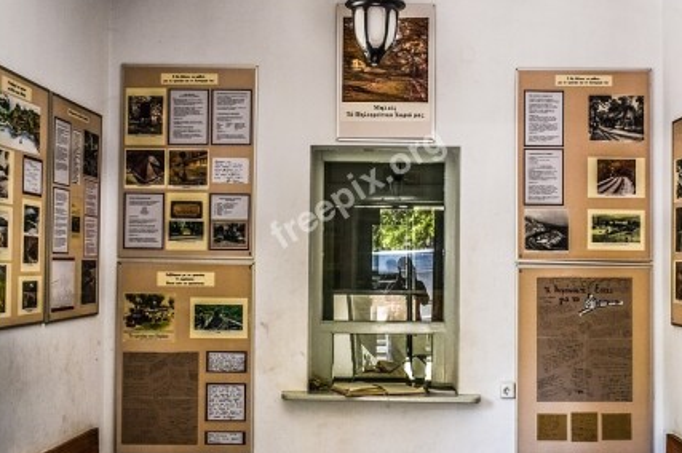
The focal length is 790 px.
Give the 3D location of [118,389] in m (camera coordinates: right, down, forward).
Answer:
(-1.28, 0.95, 4.71)

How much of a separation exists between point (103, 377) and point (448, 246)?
2.15 metres

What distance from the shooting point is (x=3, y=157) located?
3.54 meters

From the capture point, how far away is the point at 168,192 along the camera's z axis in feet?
15.5

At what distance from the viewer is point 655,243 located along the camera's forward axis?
4.51m

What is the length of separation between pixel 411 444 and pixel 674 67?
2.61 metres

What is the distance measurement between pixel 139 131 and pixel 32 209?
43.4 inches

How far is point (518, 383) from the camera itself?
454 centimetres

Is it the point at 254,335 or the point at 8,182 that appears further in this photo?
the point at 254,335

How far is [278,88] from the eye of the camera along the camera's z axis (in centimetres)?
473

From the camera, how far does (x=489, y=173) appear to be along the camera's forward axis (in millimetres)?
4622

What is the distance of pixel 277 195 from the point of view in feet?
15.4

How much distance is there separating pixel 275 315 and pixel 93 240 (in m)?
1.11

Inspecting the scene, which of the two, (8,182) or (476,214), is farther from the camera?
(476,214)

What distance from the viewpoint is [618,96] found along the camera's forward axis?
4.56 meters

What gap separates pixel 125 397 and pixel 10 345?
4.03 feet

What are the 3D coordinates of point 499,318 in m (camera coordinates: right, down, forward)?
(0.93, 0.54, 4.58)

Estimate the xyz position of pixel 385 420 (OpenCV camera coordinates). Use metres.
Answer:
(0.26, 1.13, 4.58)

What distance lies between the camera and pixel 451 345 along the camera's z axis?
468 cm

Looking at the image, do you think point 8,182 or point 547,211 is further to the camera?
point 547,211

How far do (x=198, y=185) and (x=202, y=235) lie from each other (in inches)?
11.4
